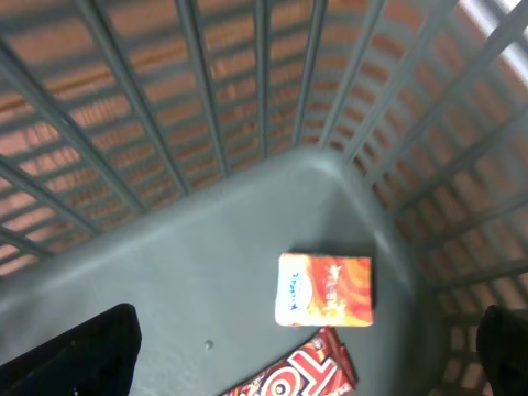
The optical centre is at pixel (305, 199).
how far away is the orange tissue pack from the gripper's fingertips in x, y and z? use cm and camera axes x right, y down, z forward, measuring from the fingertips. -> (1.5, 3.4, 17.8)
